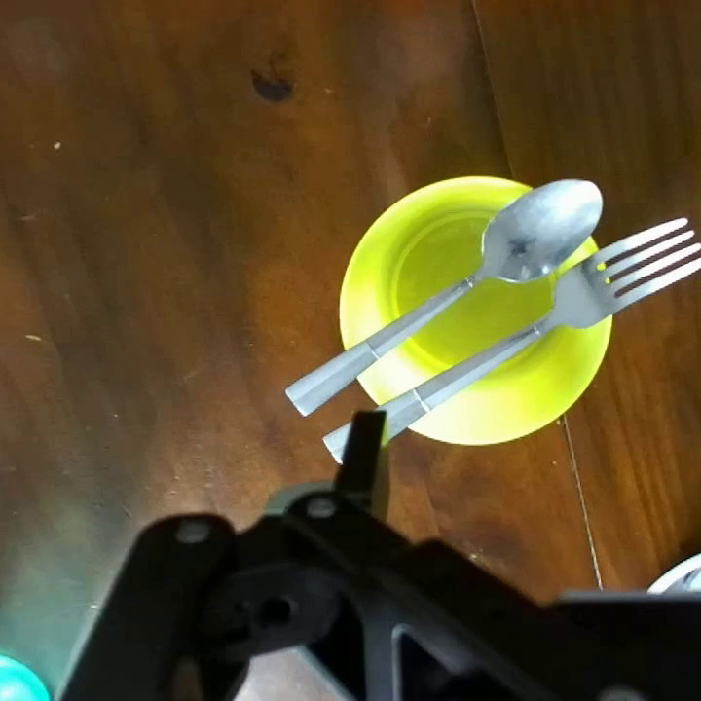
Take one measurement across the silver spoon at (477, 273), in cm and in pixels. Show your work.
Real size ≈ 15.8 cm
Opposite edges: (292, 402), (599, 189)
Size in the image = sqrt((599 - 292)^2 + (402 - 189)^2) = 374 px
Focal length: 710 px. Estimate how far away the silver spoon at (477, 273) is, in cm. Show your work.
Depth = focal length * real size / size in the image = 710 * 15.8 / 374 = 30.0 cm
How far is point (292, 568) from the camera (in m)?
0.111
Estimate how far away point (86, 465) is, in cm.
39.1
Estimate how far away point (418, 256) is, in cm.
35.2
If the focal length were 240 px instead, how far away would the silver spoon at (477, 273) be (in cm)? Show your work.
Depth = focal length * real size / size in the image = 240 * 15.8 / 374 = 10.1 cm
